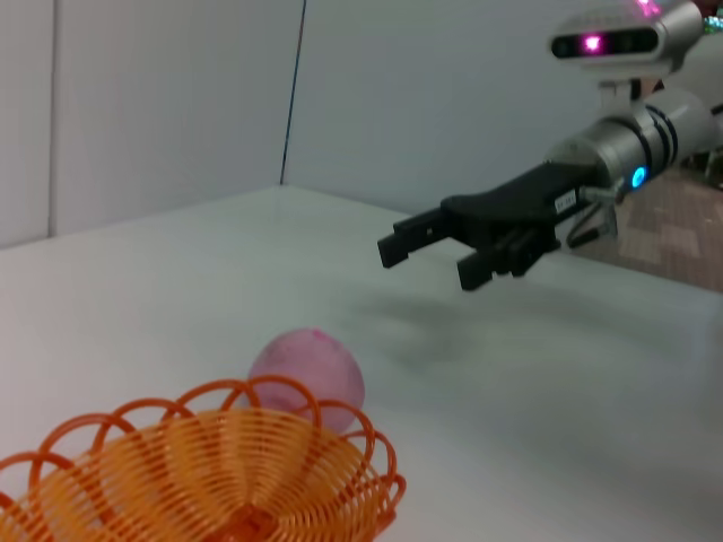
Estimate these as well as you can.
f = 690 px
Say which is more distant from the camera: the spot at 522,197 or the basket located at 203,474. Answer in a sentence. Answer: From the camera's viewpoint, the farther of the spot at 522,197 and the basket located at 203,474 is the spot at 522,197.
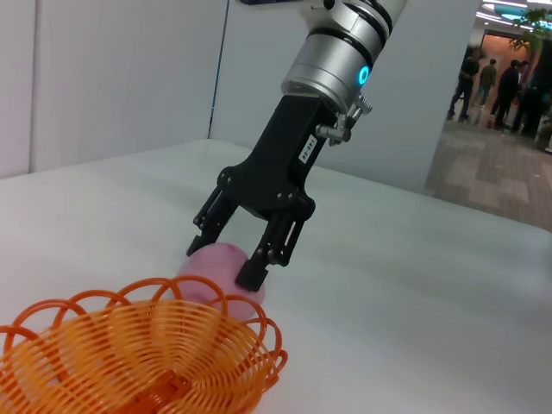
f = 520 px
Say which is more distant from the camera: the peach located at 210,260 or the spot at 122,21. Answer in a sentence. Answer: From the camera's viewpoint, the farther of the peach located at 210,260 and the spot at 122,21 is the spot at 122,21.
